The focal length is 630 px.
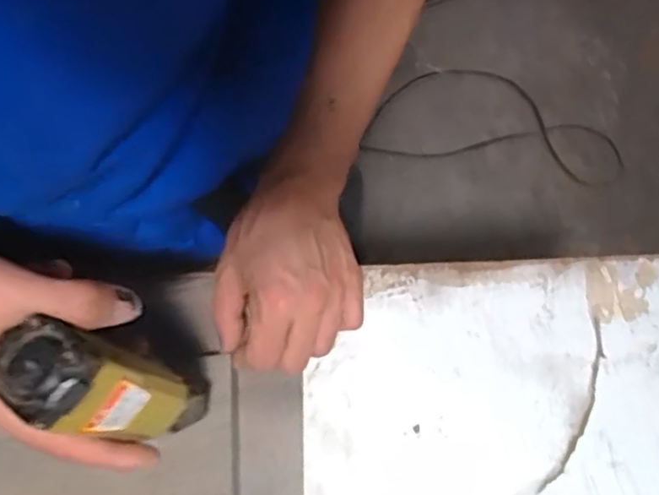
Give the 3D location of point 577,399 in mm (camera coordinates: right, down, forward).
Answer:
(179, 109, 433)

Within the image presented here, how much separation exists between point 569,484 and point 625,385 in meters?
0.08

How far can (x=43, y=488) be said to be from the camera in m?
0.44

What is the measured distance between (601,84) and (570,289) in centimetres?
109.6

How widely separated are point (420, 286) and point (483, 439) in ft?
0.39

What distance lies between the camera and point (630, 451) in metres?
0.42

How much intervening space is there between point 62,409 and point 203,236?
22.7 cm

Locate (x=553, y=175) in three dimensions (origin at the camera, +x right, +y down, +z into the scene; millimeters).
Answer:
(494, -160, 1324)

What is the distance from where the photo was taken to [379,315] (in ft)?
1.56

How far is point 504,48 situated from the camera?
1.44 meters

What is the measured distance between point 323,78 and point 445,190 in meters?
0.99

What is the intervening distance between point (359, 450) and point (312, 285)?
12.6 cm

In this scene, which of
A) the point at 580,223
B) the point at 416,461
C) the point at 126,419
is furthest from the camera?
the point at 580,223

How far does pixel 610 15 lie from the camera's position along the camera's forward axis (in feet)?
4.75

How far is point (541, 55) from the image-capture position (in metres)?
1.43

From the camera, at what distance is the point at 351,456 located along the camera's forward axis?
447 millimetres

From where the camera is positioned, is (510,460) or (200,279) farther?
(200,279)

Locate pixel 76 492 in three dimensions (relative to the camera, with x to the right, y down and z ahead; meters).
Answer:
(-0.155, 0.154, 0.439)

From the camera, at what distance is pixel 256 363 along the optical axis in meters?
0.43

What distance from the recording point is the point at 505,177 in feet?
4.40

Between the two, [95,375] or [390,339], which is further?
[390,339]

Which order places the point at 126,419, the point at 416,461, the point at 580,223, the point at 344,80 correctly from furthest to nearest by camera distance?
1. the point at 580,223
2. the point at 416,461
3. the point at 344,80
4. the point at 126,419
